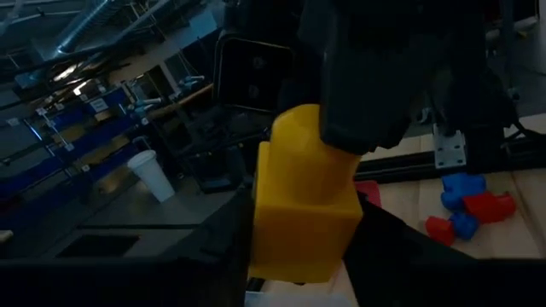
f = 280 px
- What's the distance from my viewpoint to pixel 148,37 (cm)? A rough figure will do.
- about 497 cm
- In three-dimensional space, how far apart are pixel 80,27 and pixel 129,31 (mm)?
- about 713 mm
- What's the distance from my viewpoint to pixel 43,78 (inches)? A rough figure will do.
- about 176 in
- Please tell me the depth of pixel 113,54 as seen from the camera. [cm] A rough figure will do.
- about 490 cm
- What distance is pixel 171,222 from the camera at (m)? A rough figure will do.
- about 2.92 m
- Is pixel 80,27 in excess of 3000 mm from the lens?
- yes
